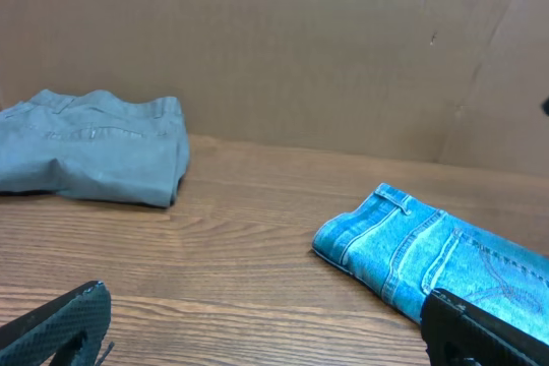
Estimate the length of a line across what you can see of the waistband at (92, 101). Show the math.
Actual span: about 23.5 cm
Edges: (31, 99), (180, 106)
Span in the image = sqrt((180 - 31)^2 + (106 - 99)^2) = 149 px
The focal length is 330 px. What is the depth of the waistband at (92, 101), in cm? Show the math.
Depth = focal length * actual span / span in the image = 330 * 23.5 / 149 = 52.0 cm
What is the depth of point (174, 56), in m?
0.531
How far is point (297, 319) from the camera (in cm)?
28.8
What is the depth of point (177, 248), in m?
0.347
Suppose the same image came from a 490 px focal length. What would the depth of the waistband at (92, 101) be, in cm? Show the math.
Depth = focal length * actual span / span in the image = 490 * 23.5 / 149 = 77.3 cm
